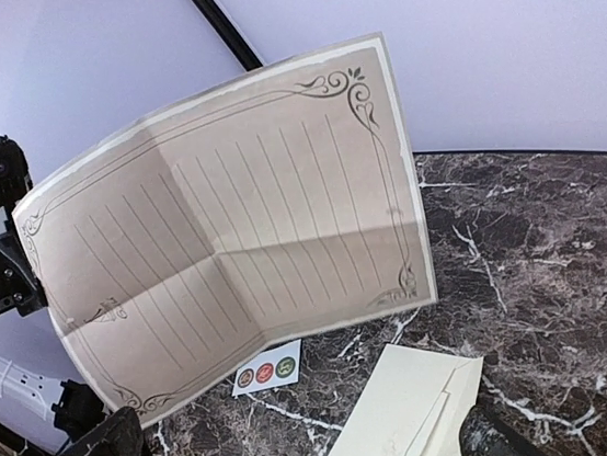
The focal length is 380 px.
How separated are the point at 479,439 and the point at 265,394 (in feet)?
1.41

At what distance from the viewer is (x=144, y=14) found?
685mm

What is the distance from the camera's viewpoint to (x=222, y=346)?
8.94 inches

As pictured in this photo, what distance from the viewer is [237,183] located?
18.6 cm

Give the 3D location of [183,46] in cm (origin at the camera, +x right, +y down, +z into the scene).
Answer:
(-26.7, -40.9, 75.0)

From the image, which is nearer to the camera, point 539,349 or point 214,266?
point 214,266

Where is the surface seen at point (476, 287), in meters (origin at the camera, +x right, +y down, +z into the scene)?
(0.200, 0.068, 0.401)

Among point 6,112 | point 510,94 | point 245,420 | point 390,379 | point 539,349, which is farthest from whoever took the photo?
point 6,112

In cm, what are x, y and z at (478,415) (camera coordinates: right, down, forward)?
(4.7, 4.9, 8.4)

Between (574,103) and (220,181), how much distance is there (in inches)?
19.82

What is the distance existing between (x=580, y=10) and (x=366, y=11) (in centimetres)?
33.8

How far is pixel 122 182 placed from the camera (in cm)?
18.3

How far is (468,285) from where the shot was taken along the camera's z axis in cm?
40.9

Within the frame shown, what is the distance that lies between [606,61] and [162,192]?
0.52 meters

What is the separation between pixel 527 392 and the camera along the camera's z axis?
27.7cm

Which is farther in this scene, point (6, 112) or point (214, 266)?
point (6, 112)

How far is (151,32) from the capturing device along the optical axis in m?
0.70

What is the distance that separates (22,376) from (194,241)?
50.0cm

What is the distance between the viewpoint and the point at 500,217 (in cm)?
45.3

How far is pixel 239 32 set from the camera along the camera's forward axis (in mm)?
795

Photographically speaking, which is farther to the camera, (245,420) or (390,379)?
(245,420)

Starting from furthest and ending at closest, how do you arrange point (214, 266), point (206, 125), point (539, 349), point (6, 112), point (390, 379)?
point (6, 112) → point (390, 379) → point (539, 349) → point (214, 266) → point (206, 125)

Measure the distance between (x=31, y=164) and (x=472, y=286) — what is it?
0.77 m
